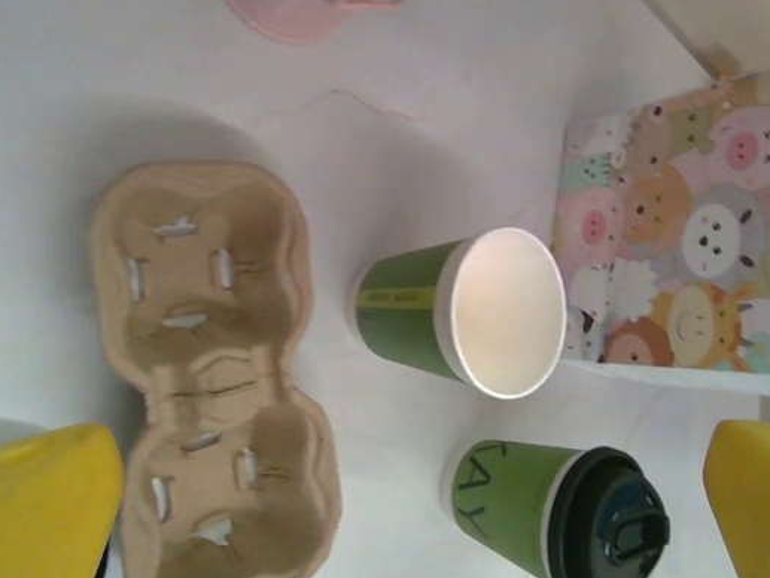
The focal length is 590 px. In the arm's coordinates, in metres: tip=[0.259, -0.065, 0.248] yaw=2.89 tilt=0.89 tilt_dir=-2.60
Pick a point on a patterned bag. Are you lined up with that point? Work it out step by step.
Patterned bag: at (729, 256)
Where the gripper would land if lowered vertically: (85, 366)
Gap right in the picture ≈ 0.337 m
Gap up in the picture ≈ 0.057 m
Picture right, in the arm's axes = (cos(yaw), sin(yaw)) = (cos(2.89), sin(2.89)) = (-0.969, 0.249)
Picture up, in the arm's axes = (-sin(yaw), cos(yaw)) = (-0.249, -0.969)
Move = gap right · picture right + gap up · picture up = 0.337 · (-0.969, 0.249) + 0.057 · (-0.249, -0.969) = (-0.341, 0.029) m
New position = tip + move = (0.259, -0.065) + (-0.341, 0.029) = (-0.082, -0.036) m
Length of the move = √((-0.341)² + 0.029²) = 0.342 m
Lined up (within 0.02 m)? 0.342 ≥ 0.02, so no
